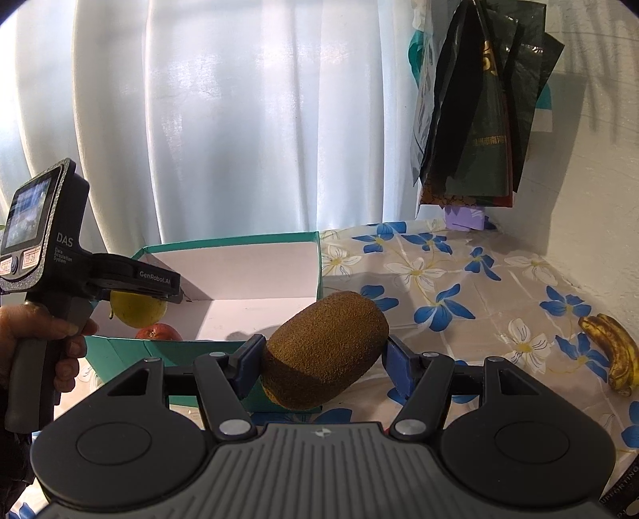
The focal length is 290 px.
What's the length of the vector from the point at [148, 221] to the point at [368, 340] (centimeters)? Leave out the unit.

60

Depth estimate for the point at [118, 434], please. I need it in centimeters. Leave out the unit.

4

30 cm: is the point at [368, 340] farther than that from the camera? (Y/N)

N

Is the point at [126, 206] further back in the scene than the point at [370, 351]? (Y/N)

Y

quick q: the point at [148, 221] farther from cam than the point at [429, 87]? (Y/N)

Y

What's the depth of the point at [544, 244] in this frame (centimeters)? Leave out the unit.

49

